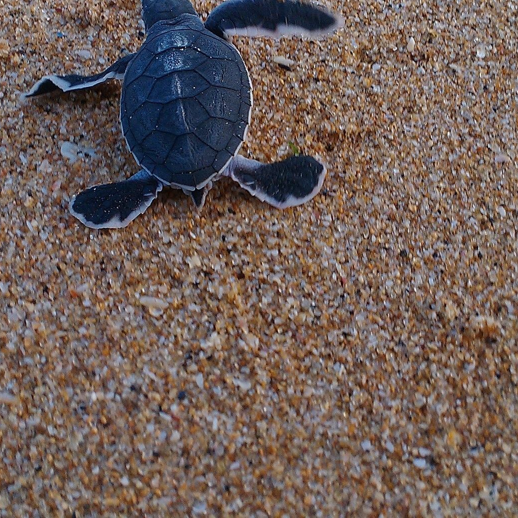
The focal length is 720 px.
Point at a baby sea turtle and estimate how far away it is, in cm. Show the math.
Pixel: (192, 105)
Opposite edges: (102, 225), (274, 0)
Size in pixels = √((274 − 102)² + (225 − 0)²) = 283 px
Physical size ≈ 7.9 cm
Distance from the camera = focal length × physical size / size in pixels = 720 × 7.9 / 283 = 20.1 cm
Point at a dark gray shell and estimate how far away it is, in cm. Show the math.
Pixel: (185, 103)
Opposite edges: (183, 187), (187, 15)
Size in pixels = √((187 − 183)² + (187 − 15)²) = 172 px
Physical size ≈ 4.8 cm
Distance from the camera = focal length × physical size / size in pixels = 720 × 4.8 / 172 = 20.1 cm
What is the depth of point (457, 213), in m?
0.205
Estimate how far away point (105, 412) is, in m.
0.171
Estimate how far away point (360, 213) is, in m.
0.205
